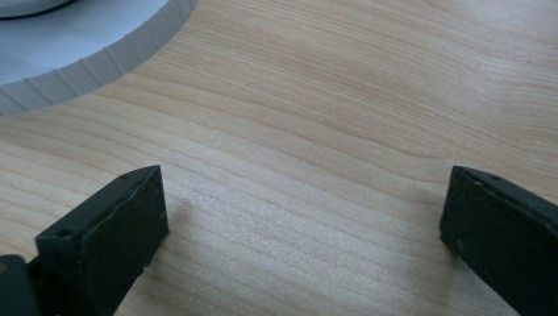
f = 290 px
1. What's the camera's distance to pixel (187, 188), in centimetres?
10.2 centimetres.
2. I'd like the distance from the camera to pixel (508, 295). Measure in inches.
2.5 inches.
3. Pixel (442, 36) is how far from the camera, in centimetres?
13.7 centimetres.
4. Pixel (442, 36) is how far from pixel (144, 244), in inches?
6.0 inches.
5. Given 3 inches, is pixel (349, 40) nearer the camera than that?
No.
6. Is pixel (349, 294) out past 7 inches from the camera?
No.
